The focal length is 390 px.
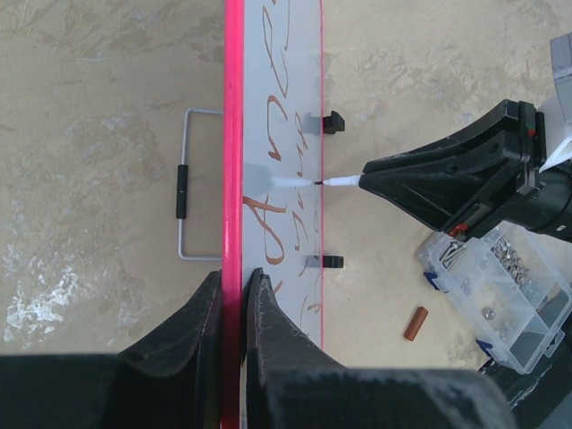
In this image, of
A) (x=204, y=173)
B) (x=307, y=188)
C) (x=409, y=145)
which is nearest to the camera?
(x=307, y=188)

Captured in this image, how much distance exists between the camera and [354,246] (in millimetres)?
449

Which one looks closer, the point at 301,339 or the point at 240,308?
the point at 301,339

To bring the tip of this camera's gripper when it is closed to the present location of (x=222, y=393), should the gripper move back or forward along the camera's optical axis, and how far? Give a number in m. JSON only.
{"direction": "back", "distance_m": 0.041}

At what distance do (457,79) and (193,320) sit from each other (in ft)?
1.747

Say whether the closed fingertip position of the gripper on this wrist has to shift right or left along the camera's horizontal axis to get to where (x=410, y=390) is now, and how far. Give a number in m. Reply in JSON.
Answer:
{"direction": "right", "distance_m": 0.029}

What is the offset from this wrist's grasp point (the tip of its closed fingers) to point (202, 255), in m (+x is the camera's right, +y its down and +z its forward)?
(-0.067, 0.016, 0.237)

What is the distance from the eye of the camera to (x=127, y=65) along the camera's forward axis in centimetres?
36.7

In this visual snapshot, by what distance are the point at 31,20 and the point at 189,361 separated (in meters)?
0.404

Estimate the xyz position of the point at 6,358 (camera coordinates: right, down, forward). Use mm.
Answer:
(-25, 13, 32)

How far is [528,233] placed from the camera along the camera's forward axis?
0.542m

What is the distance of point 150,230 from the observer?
1.201ft

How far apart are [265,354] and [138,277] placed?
0.317 metres

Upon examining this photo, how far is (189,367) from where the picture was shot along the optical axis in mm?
65

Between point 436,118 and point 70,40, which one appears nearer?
point 70,40

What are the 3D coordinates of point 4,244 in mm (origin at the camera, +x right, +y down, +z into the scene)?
(-249, 26, 319)

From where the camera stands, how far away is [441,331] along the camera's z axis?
1.602ft

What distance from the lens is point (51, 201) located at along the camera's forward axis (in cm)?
33.5

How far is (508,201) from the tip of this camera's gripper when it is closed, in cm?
21.8

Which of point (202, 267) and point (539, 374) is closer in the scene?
point (202, 267)

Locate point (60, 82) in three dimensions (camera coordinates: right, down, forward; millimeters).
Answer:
(-211, -124, 344)

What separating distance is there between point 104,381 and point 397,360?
48.3 centimetres

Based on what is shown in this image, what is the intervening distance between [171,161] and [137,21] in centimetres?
14.3

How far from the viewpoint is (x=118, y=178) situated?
1.174ft

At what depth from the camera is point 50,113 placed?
0.339m

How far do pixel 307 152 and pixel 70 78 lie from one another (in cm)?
24.0

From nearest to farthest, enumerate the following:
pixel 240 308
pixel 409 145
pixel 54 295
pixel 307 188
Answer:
pixel 240 308 → pixel 307 188 → pixel 54 295 → pixel 409 145
